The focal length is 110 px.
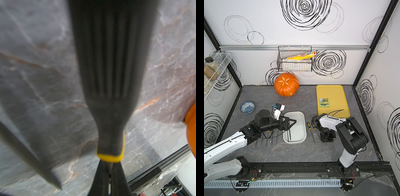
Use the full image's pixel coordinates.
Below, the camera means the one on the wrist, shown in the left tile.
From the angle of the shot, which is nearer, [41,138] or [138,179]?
[41,138]

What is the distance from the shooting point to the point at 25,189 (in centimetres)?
8.7

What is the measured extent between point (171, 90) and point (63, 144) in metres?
0.103

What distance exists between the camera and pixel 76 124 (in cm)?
7.3

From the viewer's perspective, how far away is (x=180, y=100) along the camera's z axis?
0.116 m

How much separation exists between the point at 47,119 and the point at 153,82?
0.077 m

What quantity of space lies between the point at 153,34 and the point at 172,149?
23.5 cm

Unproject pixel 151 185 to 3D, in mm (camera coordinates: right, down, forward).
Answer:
(112, 170, 219)

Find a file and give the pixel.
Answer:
(110,85)

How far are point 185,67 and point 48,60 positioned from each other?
0.106 meters

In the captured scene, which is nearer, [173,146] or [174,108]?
[174,108]

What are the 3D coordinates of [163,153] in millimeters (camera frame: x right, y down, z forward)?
(124, 99, 196)

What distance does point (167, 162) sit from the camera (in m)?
0.237

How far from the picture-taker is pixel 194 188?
14.89 inches

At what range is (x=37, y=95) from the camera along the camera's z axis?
5.5 centimetres

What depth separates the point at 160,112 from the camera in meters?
0.111

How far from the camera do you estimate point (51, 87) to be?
5.5 cm

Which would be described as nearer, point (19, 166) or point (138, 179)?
point (19, 166)
